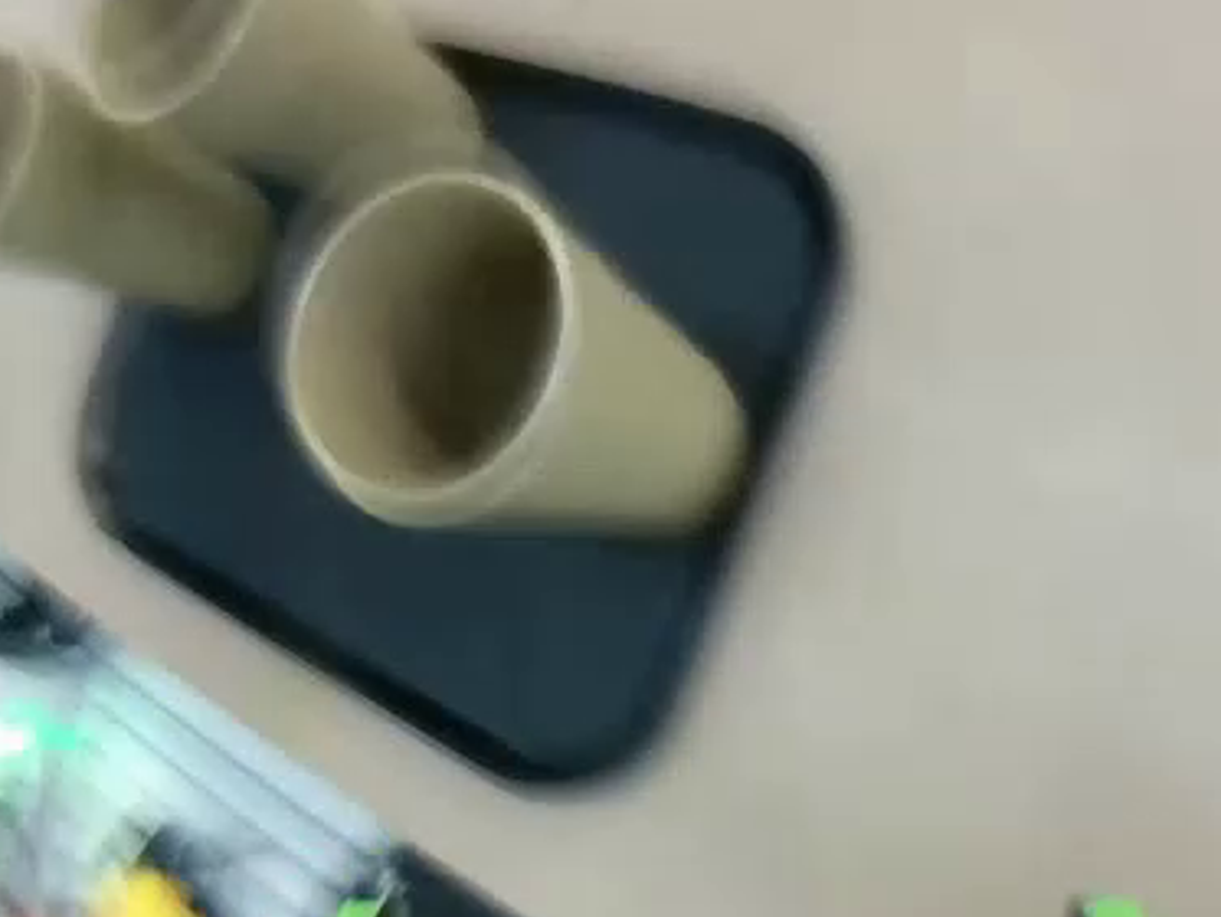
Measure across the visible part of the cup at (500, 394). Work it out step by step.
Real span ≈ 9.0 cm
Edges: (383, 519), (618, 272)
Span in pixels = √((618 − 383)² + (519 − 272)²) = 341 px
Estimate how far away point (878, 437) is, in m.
0.420
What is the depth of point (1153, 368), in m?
0.387
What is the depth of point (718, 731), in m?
0.436
